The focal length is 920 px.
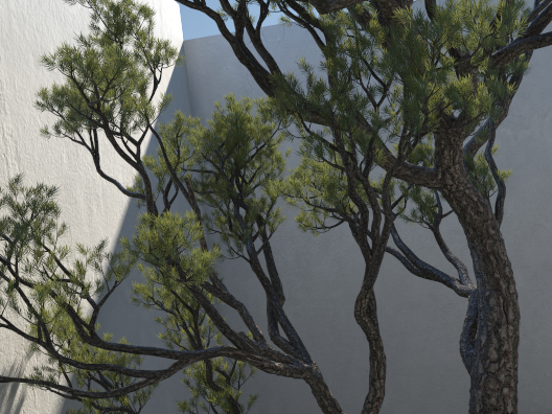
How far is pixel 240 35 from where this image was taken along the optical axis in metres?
2.74

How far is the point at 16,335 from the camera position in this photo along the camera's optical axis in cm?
340

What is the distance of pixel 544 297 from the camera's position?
580 centimetres

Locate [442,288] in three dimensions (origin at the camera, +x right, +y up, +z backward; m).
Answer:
(1.08, -0.52, -5.92)

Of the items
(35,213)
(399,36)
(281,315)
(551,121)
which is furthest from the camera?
(551,121)

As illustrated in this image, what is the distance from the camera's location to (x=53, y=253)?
267 cm

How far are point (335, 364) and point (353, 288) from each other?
52cm

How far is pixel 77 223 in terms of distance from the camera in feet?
13.5

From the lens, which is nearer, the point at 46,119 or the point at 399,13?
the point at 399,13

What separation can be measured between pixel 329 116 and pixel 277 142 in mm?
1347

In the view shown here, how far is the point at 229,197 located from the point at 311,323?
2.55 m

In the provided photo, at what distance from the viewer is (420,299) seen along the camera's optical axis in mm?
5948

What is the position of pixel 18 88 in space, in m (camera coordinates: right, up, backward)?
(-1.02, 0.47, -3.73)

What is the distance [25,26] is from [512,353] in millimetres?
2367

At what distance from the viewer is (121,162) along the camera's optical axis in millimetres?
4793

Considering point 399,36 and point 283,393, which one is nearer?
point 399,36

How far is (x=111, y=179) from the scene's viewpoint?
335 cm

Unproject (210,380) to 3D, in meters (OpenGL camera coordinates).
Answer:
(-0.24, -0.63, -3.32)

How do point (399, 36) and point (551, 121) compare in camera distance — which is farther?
point (551, 121)

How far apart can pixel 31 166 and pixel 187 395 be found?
6.74 feet

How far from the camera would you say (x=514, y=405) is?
9.58 feet

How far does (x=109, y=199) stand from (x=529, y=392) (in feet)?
9.77

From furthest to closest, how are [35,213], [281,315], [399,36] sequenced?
[281,315], [399,36], [35,213]
